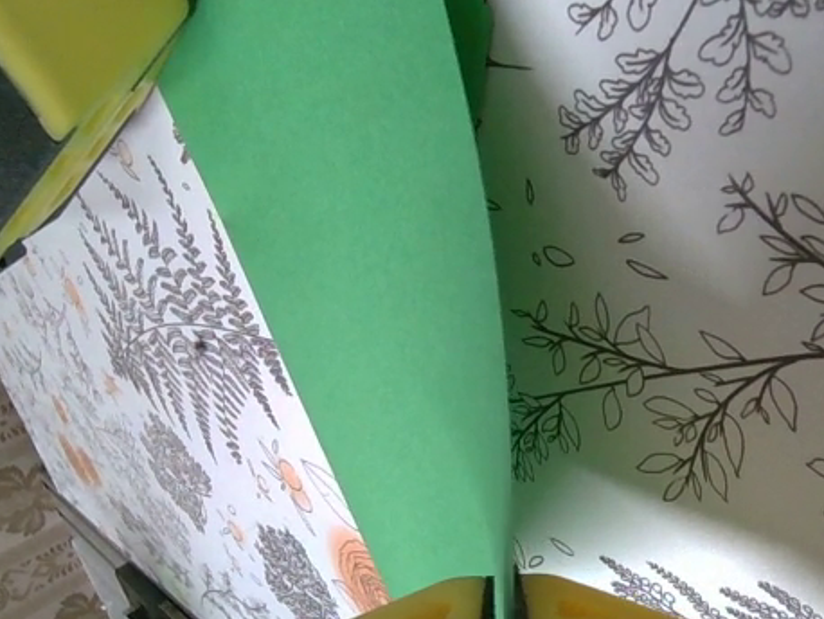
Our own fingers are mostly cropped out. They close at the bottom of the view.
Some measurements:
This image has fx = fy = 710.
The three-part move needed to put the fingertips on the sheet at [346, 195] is 1.0 inches left, 1.7 inches up and 2.1 inches forward.
